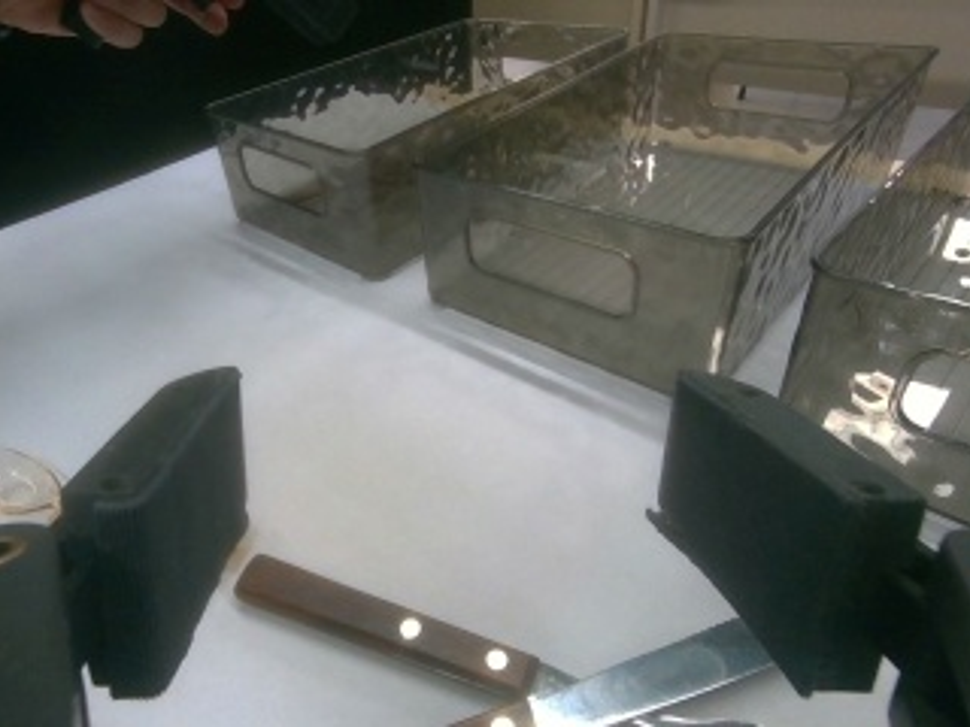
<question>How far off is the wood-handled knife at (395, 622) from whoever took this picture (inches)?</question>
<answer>7.8</answer>
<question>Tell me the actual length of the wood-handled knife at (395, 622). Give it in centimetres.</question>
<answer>10.2</answer>
